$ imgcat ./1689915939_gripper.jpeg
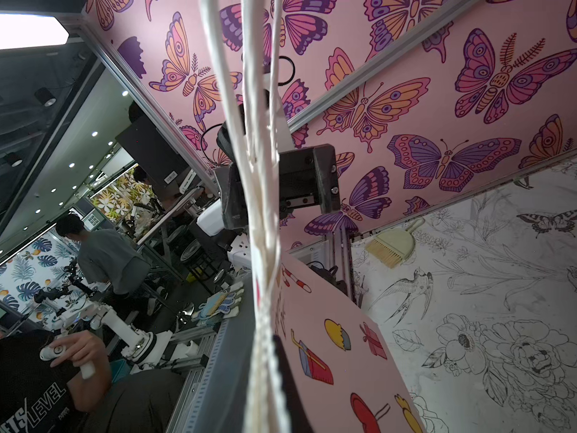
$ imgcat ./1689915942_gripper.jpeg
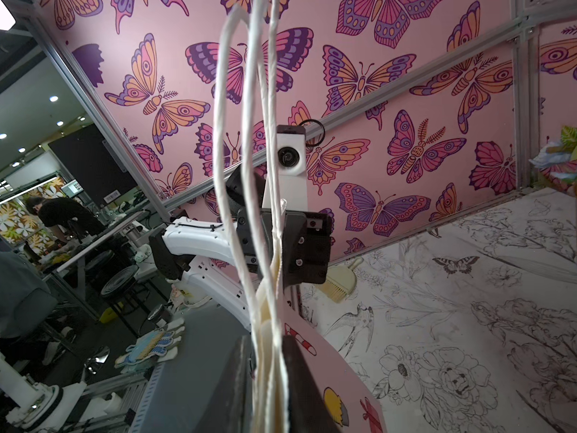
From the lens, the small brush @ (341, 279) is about 74.3 centimeters away.
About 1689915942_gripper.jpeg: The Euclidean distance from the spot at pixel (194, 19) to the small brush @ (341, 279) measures 74.8 centimeters.
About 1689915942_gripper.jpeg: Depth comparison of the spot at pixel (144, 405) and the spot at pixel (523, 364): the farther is the spot at pixel (144, 405).
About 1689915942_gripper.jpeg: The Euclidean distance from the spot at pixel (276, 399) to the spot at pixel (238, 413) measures 1.4 centimeters.
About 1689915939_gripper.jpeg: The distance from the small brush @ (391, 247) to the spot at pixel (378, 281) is 10.4 centimeters.
